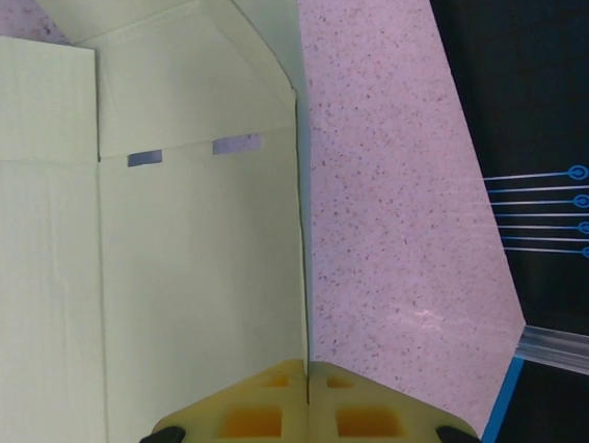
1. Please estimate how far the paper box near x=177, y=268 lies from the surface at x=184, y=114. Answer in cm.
Approximately 6.0 cm.
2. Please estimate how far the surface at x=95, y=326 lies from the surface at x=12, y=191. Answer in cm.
Approximately 6.4 cm.
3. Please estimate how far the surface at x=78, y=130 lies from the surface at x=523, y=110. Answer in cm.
Approximately 40.2 cm.
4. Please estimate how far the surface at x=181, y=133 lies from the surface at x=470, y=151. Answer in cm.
Approximately 35.9 cm.
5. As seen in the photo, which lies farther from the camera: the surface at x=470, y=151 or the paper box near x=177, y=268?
Probably the surface at x=470, y=151.
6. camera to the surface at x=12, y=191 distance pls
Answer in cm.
Around 15.8 cm.
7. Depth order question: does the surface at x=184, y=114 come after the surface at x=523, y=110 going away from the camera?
No
